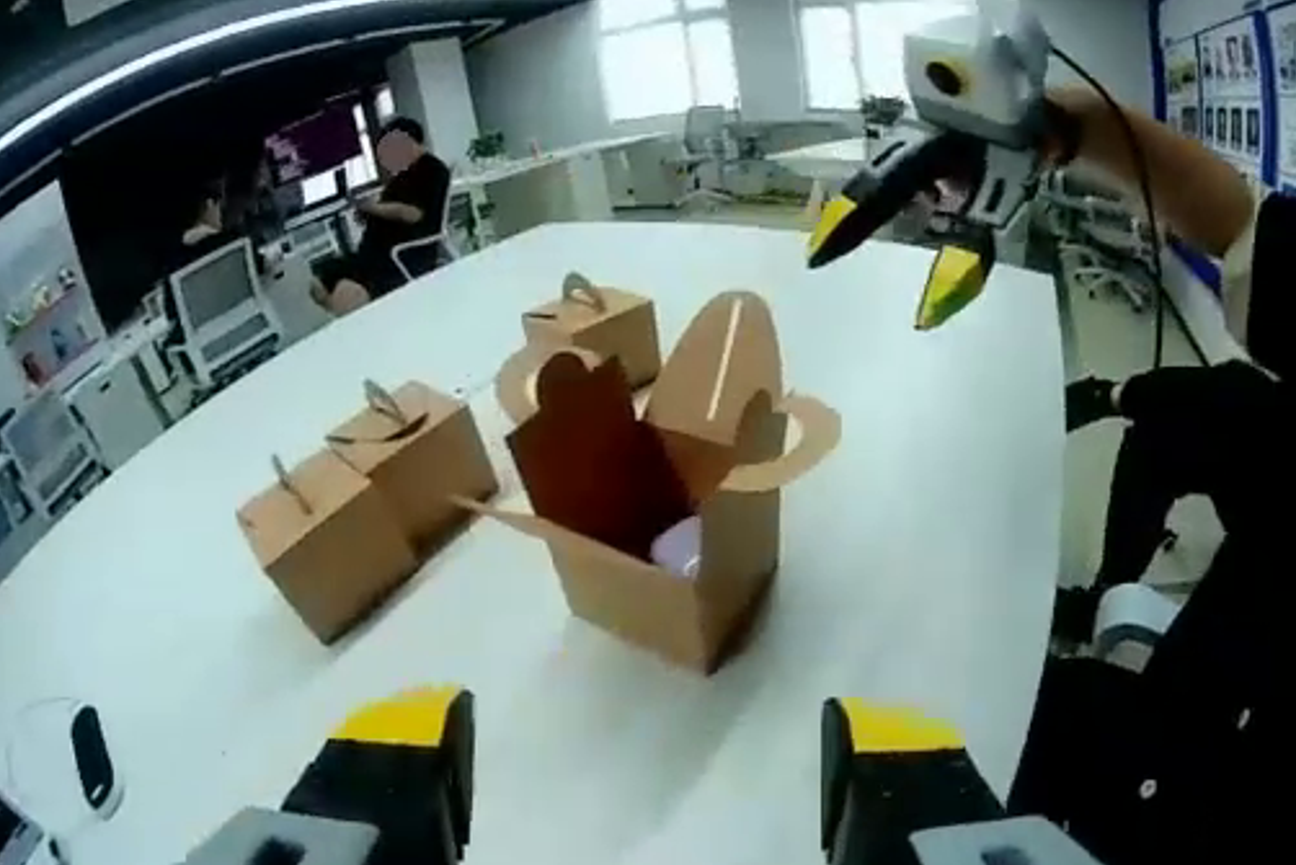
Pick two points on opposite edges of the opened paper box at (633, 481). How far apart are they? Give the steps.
Real size ≈ 20.4 cm
Endpoints: (573, 608), (722, 296)
Size in pixels = sqrt((722 - 573)^2 + (608 - 296)^2) = 346 px
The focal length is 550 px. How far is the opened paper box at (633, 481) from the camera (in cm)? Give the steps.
Distance = focal length * real size / size in pixels = 550 * 20.4 / 346 = 32.4 cm
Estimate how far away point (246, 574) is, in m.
0.394
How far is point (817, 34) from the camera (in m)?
3.317
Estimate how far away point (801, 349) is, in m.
0.554
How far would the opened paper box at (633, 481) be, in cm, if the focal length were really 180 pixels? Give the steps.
Distance = focal length * real size / size in pixels = 180 * 20.4 / 346 = 10.6 cm
